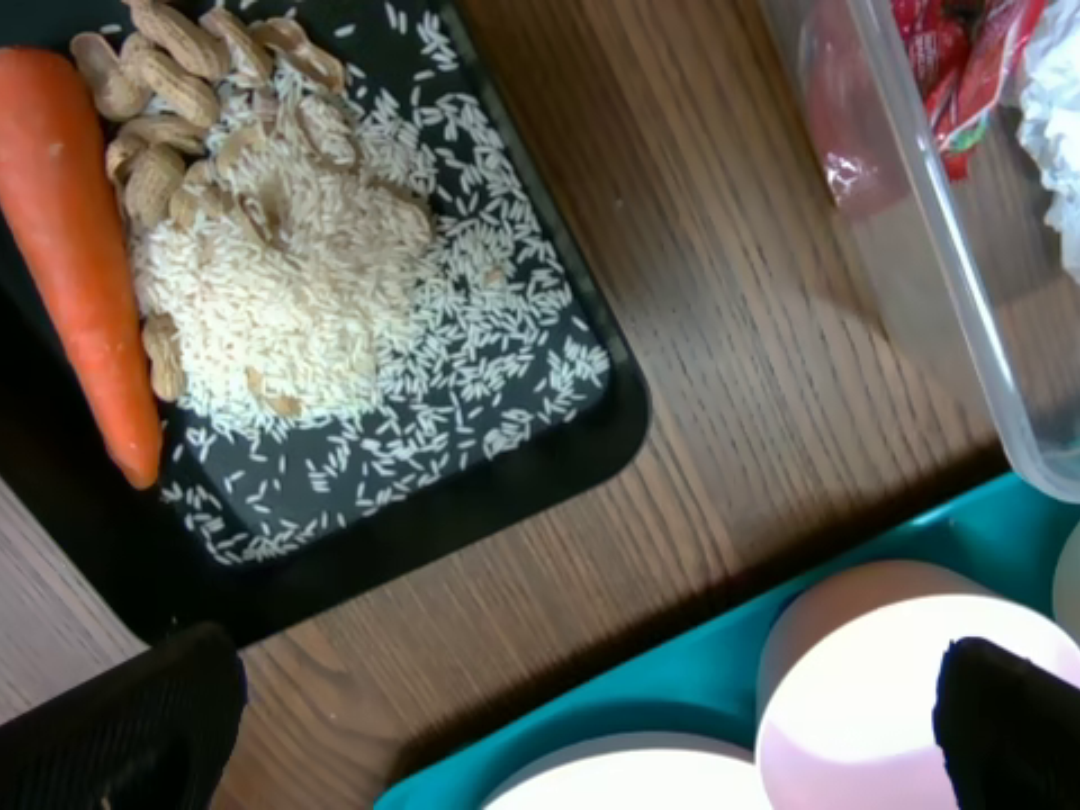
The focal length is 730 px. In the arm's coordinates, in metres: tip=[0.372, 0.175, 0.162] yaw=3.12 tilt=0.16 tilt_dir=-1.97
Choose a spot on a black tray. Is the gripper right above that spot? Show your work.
Black tray: at (541, 444)
Where the gripper would land: (562, 360)
Offset right in the image ≈ -0.008 m
Offset up in the image ≈ -0.030 m
Image right, in the arm's axes = (cos(yaw), sin(yaw)) = (cos(3.12), sin(3.12)) = (-1.000, 0.022)
Image up, in the arm's axes = (-sin(yaw), cos(yaw)) = (-0.022, -1.000)
Move = offset right · image right + offset up · image up = -0.008 · (-1.000, 0.022) + (-0.030) · (-0.022, -1.000) = (0.009, 0.030) m
Target = tip + move = (0.372, 0.175) + (0.009, 0.030) = (0.381, 0.205) m
Length of the move = √(0.009² + 0.030²) = 0.031 m
Lined up (within 0.02 m)? 0.031 ≥ 0.02, so no
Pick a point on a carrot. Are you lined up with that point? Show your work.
Carrot: at (73, 248)
Where the gripper would land: (562, 360)
Offset right in the image ≈ -0.143 m
Offset up in the image ≈ 0.040 m
Image right, in the arm's axes = (cos(yaw), sin(yaw)) = (cos(3.12), sin(3.12)) = (-1.000, 0.022)
Image up, in the arm's axes = (-sin(yaw), cos(yaw)) = (-0.022, -1.000)
Move = offset right · image right + offset up · image up = -0.143 · (-1.000, 0.022) + 0.040 · (-0.022, -1.000) = (0.142, -0.043) m
Target = tip + move = (0.372, 0.175) + (0.142, -0.043) = (0.514, 0.132) m
Length of the move = √(0.142² + (-0.043)²) = 0.148 m
Lined up (within 0.02 m)? 0.148 ≥ 0.02, so no
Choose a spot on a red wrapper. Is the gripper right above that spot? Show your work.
Red wrapper: at (950, 66)
Where the gripper would land: (562, 360)
Offset right in the image ≈ 0.111 m
Offset up in the image ≈ 0.092 m
Image right, in the arm's axes = (cos(yaw), sin(yaw)) = (cos(3.12), sin(3.12)) = (-1.000, 0.022)
Image up, in the arm's axes = (-sin(yaw), cos(yaw)) = (-0.022, -1.000)
Move = offset right · image right + offset up · image up = 0.111 · (-1.000, 0.022) + 0.092 · (-0.022, -1.000) = (-0.113, -0.090) m
Target = tip + move = (0.372, 0.175) + (-0.113, -0.090) = (0.259, 0.085) m
Length of the move = √((-0.113)² + (-0.090)²) = 0.144 m
Lined up (within 0.02 m)? 0.144 ≥ 0.02, so no
